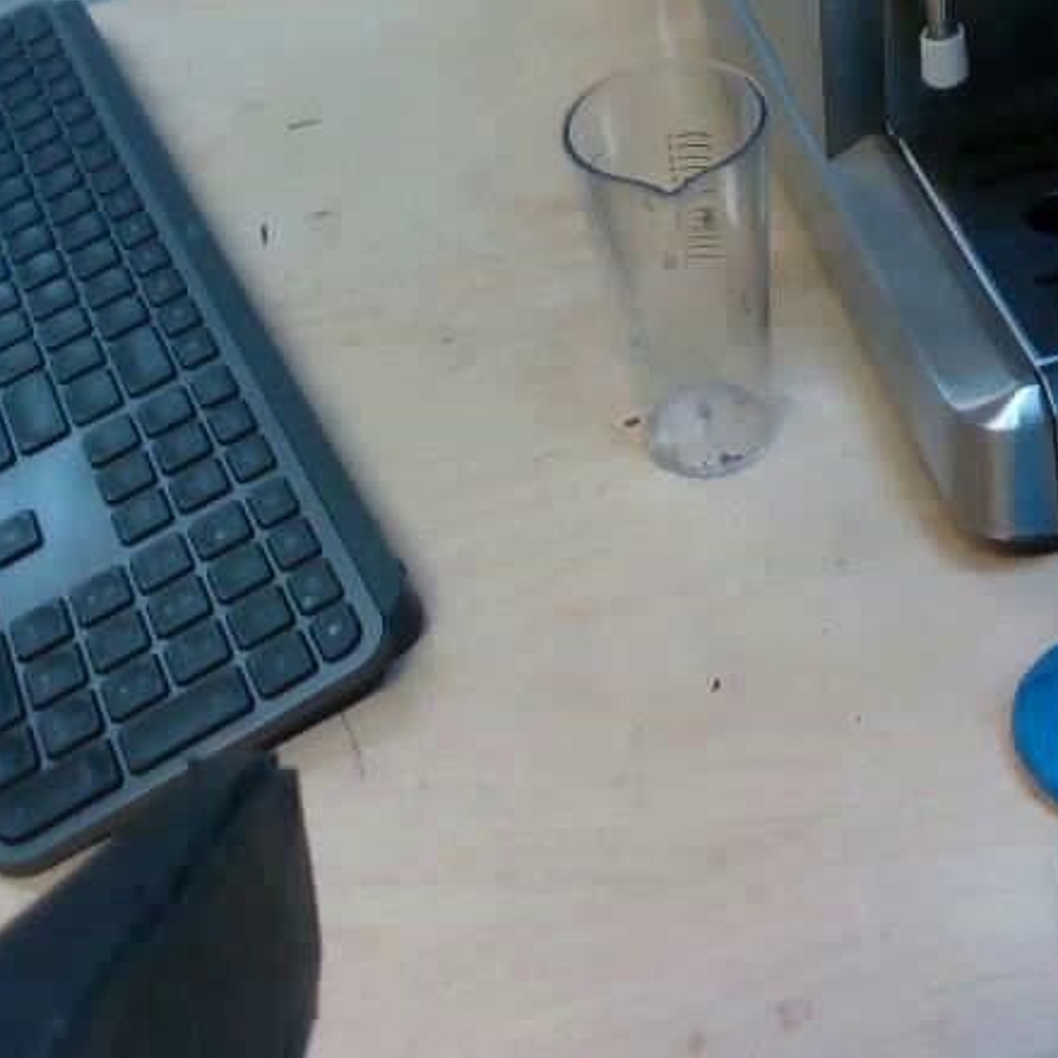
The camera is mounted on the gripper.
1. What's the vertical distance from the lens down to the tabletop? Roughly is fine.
It's 328 millimetres up.
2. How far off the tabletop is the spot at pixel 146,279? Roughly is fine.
It's 20 millimetres up.
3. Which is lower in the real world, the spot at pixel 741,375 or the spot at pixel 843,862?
The spot at pixel 843,862 is lower.
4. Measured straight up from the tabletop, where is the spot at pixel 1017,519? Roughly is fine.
It's 24 millimetres up.
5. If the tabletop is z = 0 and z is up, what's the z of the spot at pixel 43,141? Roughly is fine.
Its height is 18 millimetres.
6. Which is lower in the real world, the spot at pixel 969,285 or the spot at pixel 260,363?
It's the spot at pixel 260,363.
